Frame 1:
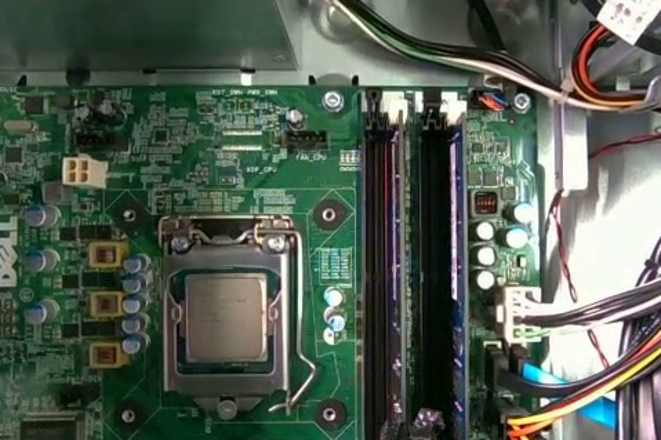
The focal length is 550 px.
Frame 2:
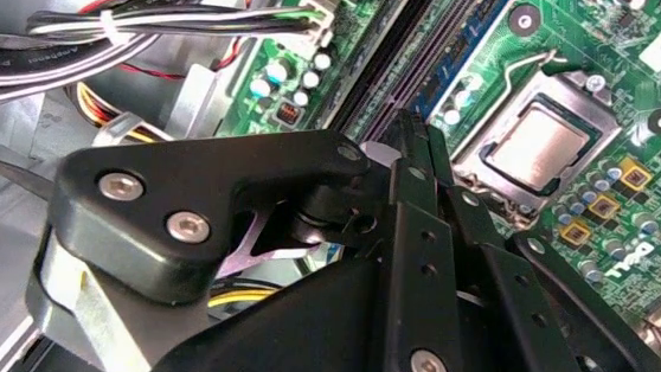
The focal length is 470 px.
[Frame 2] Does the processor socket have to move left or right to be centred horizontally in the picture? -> left
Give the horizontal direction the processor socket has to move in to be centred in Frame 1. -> right
